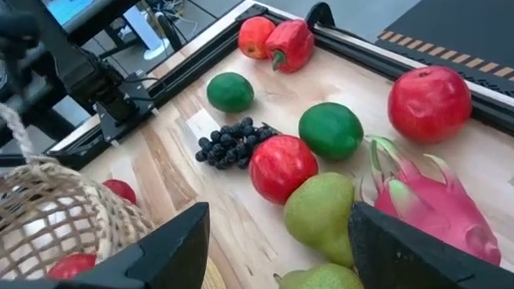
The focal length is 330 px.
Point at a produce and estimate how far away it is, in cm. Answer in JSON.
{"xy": [430, 95], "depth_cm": 32.7}
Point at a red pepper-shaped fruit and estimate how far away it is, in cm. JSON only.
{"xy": [290, 40], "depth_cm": 52.8}
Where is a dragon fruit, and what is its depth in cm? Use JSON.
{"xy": [432, 204], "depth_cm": 24.6}
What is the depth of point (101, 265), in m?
0.065
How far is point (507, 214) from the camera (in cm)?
29.6
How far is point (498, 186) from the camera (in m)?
0.313
